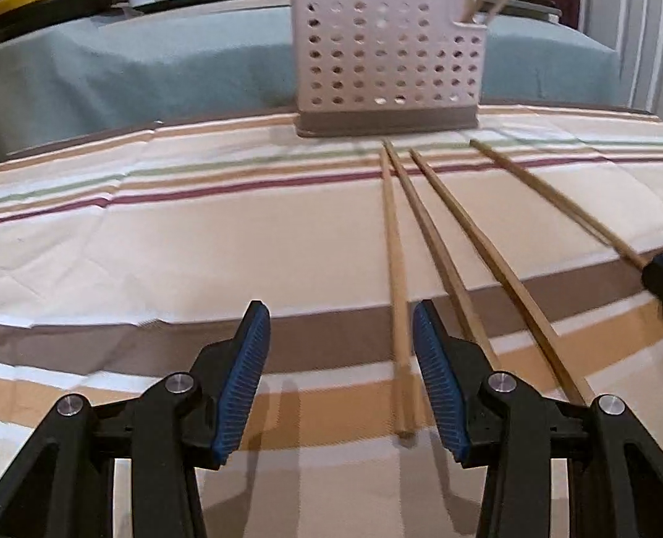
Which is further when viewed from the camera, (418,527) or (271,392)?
(271,392)

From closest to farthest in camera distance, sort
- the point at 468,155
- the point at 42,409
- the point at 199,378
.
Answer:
the point at 199,378
the point at 42,409
the point at 468,155

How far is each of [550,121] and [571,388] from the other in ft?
1.203

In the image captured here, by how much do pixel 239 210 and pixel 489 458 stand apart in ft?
0.707

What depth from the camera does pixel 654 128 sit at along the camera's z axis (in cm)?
38.5

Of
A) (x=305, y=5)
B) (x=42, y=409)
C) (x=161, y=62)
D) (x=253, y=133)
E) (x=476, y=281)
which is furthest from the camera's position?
(x=161, y=62)

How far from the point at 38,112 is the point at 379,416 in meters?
0.675

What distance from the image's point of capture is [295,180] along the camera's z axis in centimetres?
27.6

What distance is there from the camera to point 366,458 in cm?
12.3

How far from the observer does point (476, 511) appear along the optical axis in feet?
0.338

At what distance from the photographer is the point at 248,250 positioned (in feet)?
0.700

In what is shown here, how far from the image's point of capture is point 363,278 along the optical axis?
0.193 metres

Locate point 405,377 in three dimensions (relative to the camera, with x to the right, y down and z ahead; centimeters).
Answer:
(2.9, 4.4, 14.8)

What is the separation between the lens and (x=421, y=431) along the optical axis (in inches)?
5.09

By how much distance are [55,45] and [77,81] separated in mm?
83

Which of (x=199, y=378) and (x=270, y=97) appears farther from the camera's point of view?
(x=270, y=97)

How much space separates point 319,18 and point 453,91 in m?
0.146

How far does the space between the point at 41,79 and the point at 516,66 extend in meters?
0.798

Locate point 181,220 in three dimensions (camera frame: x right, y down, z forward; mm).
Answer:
(-100, -30, 239)

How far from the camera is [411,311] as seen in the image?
174 millimetres

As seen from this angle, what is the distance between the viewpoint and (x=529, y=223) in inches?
8.81

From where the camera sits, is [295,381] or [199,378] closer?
[199,378]

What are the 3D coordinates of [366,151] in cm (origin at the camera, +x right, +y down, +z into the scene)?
(2.9, -10.0, 31.3)
